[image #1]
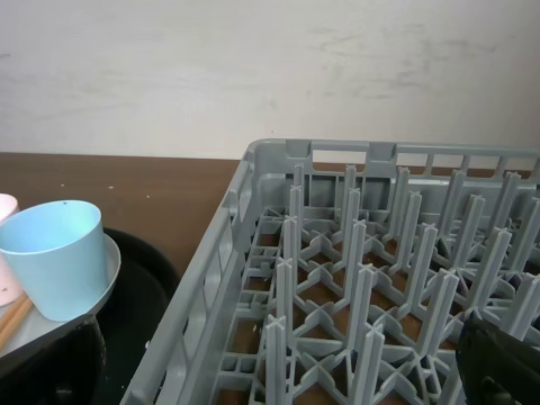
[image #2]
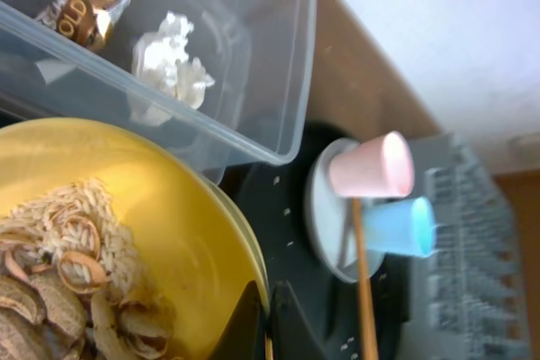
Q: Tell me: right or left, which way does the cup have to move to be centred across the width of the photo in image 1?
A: Right.
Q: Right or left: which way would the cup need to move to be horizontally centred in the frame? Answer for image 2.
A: Left.
